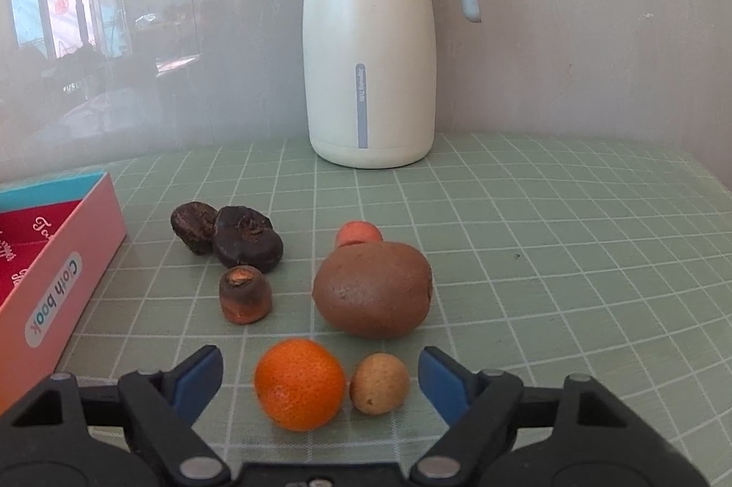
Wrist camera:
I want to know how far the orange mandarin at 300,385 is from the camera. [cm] Roughly 14.9 cm from the viewpoint.
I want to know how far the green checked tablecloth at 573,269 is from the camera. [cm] Roughly 23.8 cm from the viewpoint.
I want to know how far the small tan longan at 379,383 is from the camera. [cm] Roughly 15.9 cm from the viewpoint.
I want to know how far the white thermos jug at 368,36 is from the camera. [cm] Roughly 30.2 cm from the viewpoint.
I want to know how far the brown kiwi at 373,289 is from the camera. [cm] Roughly 18.5 cm from the viewpoint.
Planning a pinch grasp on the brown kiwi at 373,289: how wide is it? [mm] That'd be about 58 mm.
